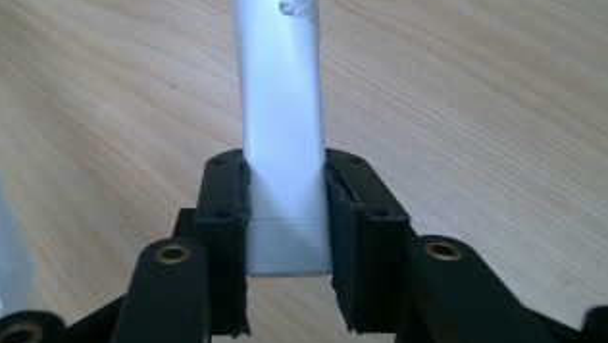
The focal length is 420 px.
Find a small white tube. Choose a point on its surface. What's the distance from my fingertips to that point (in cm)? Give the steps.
Where the fingertips would meet: pixel (282, 178), depth ≈ 11.2 cm
Small white tube: pixel (285, 58), depth ≈ 10.3 cm
Ahead = object depth − fingertip depth = 10.3 − 11.2 = -0.9 cm
Right of the fingertips ≈ 0.0 cm
Down from the fingertips ≈ -3.0 cm
Total distance = √(ahead² + right² + down²) = √((-0.9)² + 0.0² + (-3.0)²) = 3.1 cm
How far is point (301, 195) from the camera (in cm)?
9.3
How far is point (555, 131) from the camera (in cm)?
19.2
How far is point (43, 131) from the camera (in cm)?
20.5
